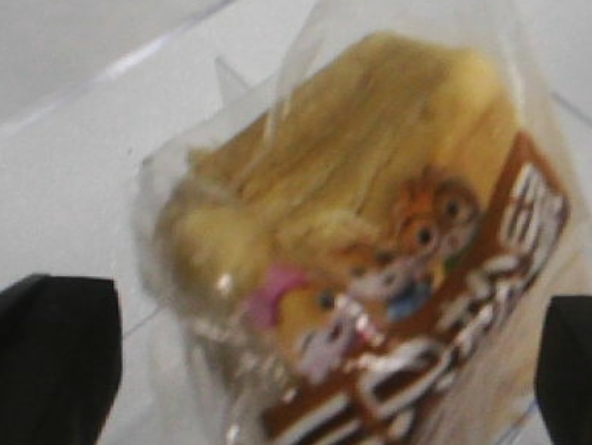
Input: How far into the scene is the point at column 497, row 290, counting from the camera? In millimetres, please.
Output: 145 mm or so.
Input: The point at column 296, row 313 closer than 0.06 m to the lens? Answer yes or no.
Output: No.
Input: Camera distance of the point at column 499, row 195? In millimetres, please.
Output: I'd say 162 mm.
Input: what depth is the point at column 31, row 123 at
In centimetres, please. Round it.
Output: 36 cm, roughly.
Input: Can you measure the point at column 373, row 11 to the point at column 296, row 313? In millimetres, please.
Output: approx 277 mm
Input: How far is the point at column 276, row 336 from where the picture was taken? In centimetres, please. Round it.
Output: That's 13 cm.
